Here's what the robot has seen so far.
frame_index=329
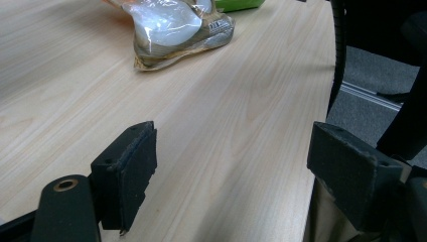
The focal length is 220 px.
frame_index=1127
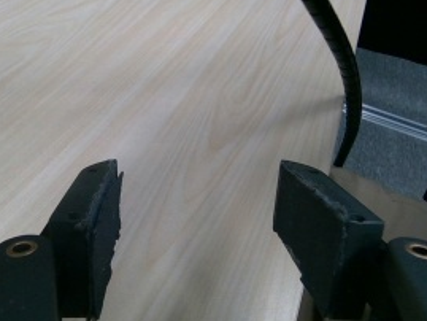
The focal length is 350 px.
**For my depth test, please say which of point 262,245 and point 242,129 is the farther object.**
point 242,129

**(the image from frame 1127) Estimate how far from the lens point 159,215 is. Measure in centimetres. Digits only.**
17.8

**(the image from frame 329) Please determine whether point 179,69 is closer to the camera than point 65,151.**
No

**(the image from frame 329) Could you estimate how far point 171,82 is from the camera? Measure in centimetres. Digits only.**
23.4

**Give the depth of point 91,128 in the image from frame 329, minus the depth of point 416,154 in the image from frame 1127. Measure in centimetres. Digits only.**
-100.8

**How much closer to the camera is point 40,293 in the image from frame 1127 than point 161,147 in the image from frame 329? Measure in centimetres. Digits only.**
13.2

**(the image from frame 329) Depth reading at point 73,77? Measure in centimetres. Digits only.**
22.5

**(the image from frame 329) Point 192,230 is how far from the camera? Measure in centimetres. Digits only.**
14.8

